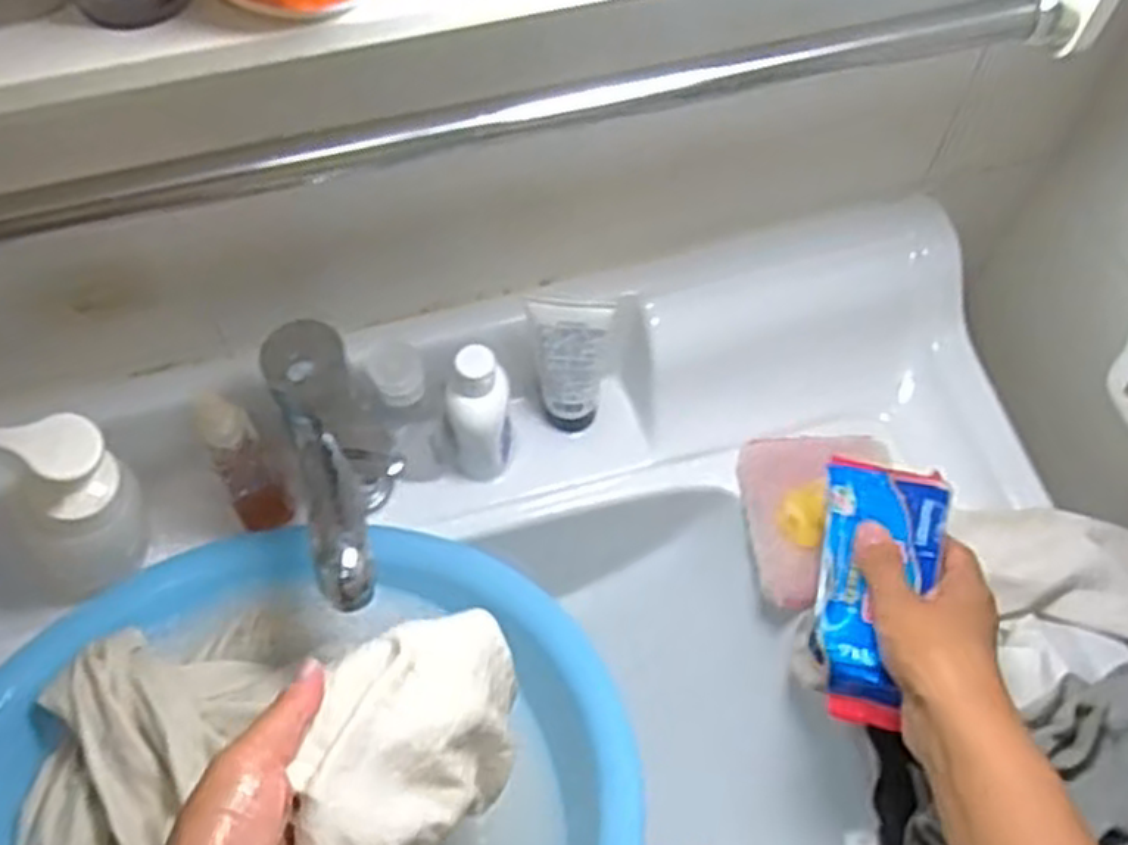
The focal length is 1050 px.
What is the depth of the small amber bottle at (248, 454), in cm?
60.2
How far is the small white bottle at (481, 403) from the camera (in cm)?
63.5
